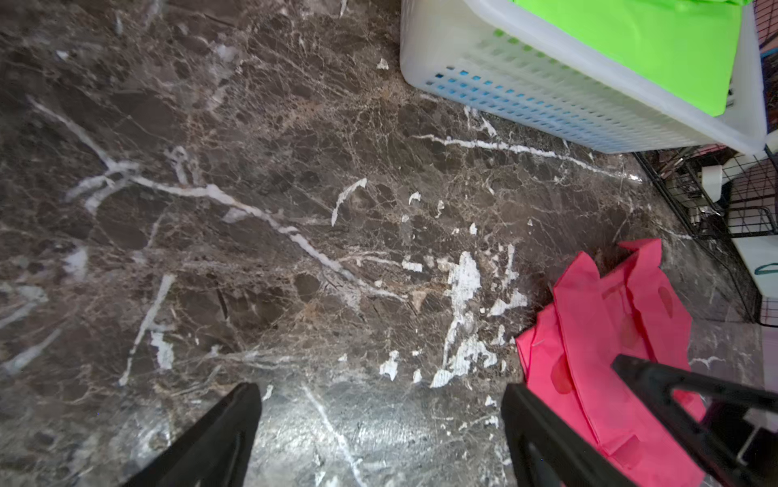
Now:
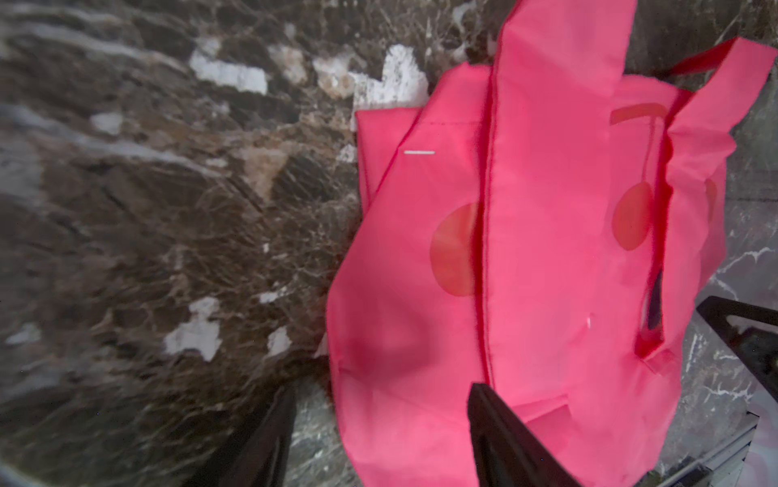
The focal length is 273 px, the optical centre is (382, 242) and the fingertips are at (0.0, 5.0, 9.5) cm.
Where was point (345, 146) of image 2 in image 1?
[445, 289]
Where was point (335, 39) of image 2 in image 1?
[443, 252]
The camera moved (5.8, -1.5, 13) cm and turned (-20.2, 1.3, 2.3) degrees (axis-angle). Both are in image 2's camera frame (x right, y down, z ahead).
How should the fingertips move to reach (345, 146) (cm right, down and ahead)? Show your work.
Match in image 1: (445, 289)
Lens distortion: small
Corrected for the turn = (445, 289) rotated by (20.2, -1.3, -2.3) degrees = (439, 189)
Shift in x = 439 − 345 = 94 px
Pixels from centre = 439 − 382 = 57 px
Depth = (focal length × move right − pixels from centre × move ahead) / shift = (273 × 5.8 − 57 × 13) / 94 = (1583.4 − 741) / 94 = 842.4 / 94 = 9.0 cm
Right of the camera ≈ -1.2 cm
Down from the camera ≈ -2.9 cm
From the fingertips = (right, down, depth) − fingertips = (-1.2, -2.9, 9.0) − (0.0, 5.0, 9.5) = (-1.2, -7.9, -0.5) cm
Between the fingers? no
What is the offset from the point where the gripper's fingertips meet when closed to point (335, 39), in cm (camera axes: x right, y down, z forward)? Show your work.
Match in image 1: (443, 252)
Lens distortion: small, but non-square pixels can throw off triangulation
Depth by eye ≈ 8.2 cm
Right of the camera ≈ -1.4 cm
Down from the camera ≈ -5.7 cm
From the fingertips = (right, down, depth) − fingertips = (-1.4, -5.7, 8.2) − (0.0, 5.0, 9.5) = (-1.4, -10.7, -1.3) cm
Between the fingers? no
